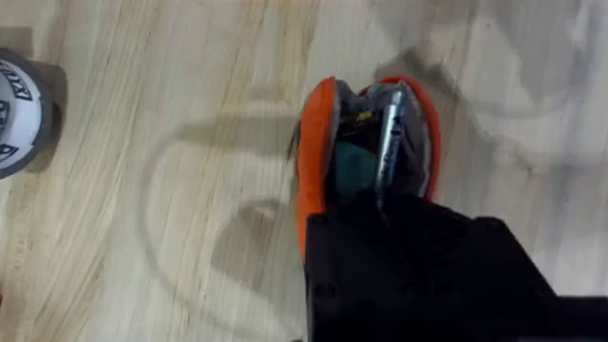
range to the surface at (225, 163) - 30.0cm
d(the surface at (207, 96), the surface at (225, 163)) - 6.1cm
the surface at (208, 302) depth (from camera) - 29.8cm
